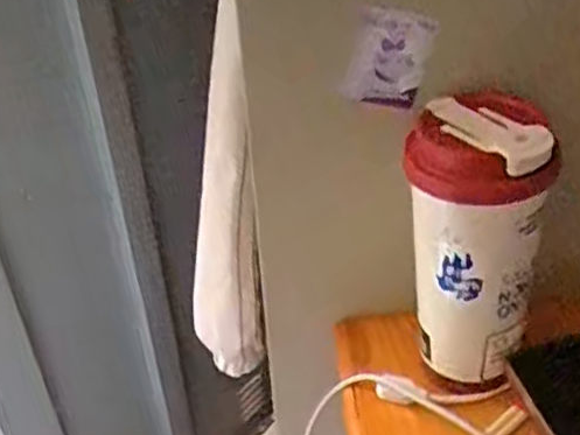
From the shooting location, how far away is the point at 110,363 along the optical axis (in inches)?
41.91

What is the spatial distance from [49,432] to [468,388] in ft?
2.44

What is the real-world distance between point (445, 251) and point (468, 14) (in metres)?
0.15

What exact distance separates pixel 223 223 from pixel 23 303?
0.44 meters

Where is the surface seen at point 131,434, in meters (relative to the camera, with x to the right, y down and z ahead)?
(-0.229, 0.313, 1.146)

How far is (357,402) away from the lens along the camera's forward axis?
21.31 inches

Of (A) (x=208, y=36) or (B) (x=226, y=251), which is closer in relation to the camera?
(A) (x=208, y=36)

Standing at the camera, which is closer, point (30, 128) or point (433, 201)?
point (433, 201)

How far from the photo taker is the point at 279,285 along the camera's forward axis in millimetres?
697

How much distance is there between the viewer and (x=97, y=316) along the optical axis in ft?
3.31

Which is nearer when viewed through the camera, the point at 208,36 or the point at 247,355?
the point at 208,36

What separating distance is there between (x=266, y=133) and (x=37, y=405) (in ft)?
2.32

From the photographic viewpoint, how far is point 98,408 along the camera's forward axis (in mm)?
1108

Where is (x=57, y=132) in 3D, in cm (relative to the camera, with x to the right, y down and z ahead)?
(-19.5, -7.2, 67.4)

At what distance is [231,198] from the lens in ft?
1.94

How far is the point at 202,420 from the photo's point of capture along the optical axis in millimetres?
1313

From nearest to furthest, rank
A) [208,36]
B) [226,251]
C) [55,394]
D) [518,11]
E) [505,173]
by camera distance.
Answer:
1. [505,173]
2. [518,11]
3. [208,36]
4. [226,251]
5. [55,394]

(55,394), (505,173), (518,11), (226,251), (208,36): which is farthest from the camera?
(55,394)

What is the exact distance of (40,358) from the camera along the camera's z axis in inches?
41.02

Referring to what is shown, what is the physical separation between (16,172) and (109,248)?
0.658ft

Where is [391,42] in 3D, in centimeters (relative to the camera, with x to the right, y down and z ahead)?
(6.1, -10.5, 46.9)

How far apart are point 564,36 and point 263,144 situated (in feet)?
0.70

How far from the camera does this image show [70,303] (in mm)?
972
